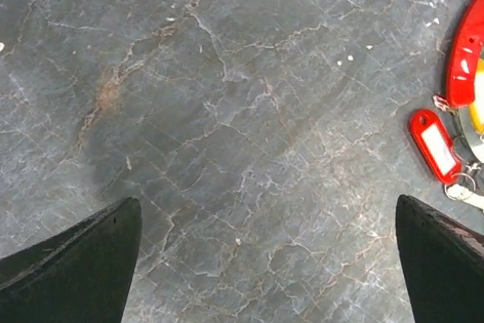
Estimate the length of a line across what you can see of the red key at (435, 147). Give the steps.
Actual size: about 4.8 cm
Endpoints: (417, 112), (454, 182)
Apparent size = sqrt((454 - 417)^2 + (182 - 112)^2) = 79 px
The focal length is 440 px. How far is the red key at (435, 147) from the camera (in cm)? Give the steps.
Depth = focal length * actual size / apparent size = 440 * 4.8 / 79 = 26.7 cm
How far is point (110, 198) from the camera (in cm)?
22.9
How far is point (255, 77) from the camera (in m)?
0.244
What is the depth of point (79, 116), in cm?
22.4
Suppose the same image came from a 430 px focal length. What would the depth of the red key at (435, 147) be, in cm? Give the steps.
Depth = focal length * actual size / apparent size = 430 * 4.8 / 79 = 26.1 cm
